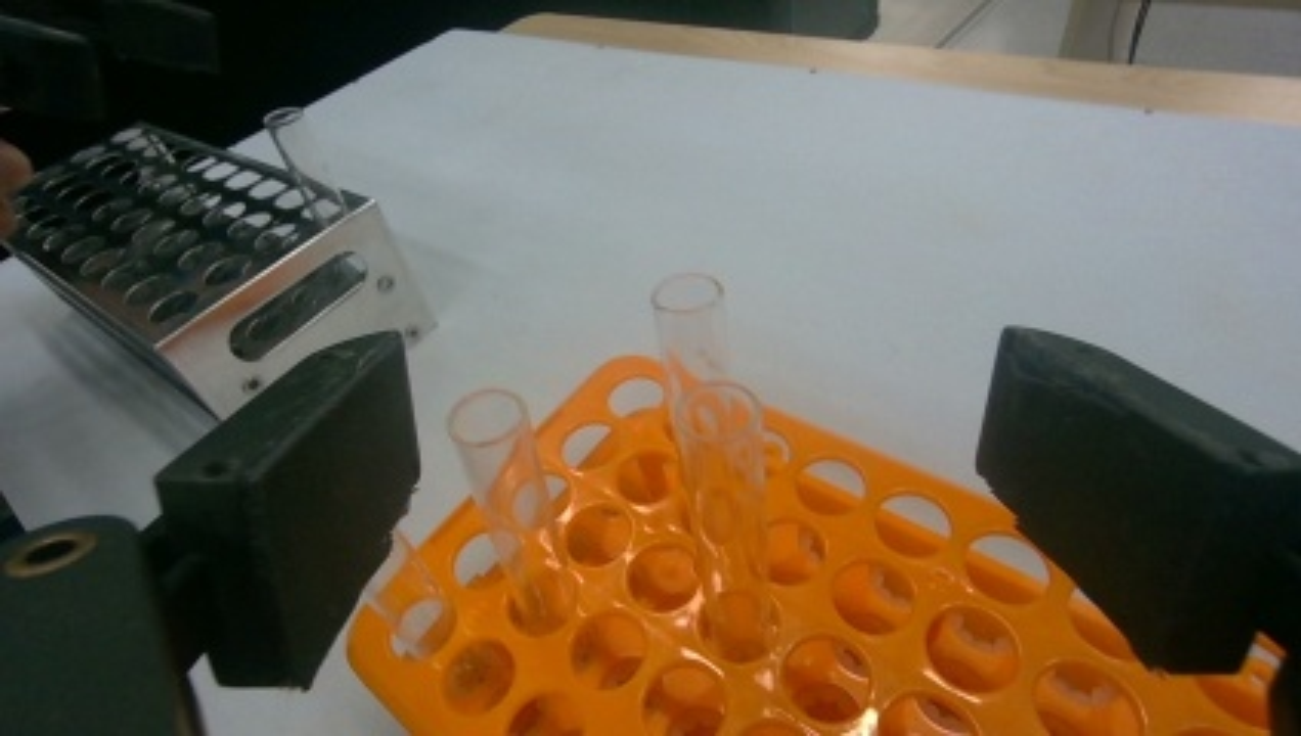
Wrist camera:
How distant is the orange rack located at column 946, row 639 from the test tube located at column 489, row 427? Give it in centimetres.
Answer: Best guess: 11.3 cm.
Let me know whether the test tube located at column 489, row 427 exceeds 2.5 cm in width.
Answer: nope
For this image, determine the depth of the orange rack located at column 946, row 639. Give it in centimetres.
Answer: 15.0 cm or so.
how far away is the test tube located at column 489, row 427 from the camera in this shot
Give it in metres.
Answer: I'd say 0.129 m.
